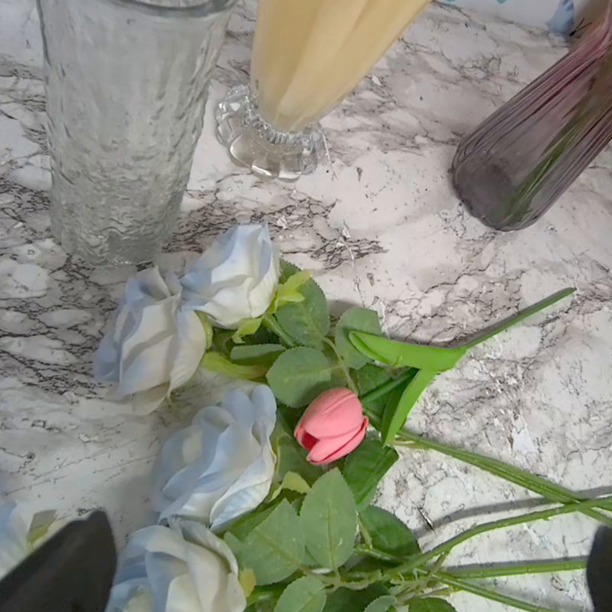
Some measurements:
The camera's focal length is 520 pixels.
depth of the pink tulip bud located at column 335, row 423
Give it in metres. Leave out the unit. 0.280
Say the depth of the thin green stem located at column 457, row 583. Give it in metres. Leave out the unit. 0.325
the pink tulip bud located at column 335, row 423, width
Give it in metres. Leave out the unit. 0.038
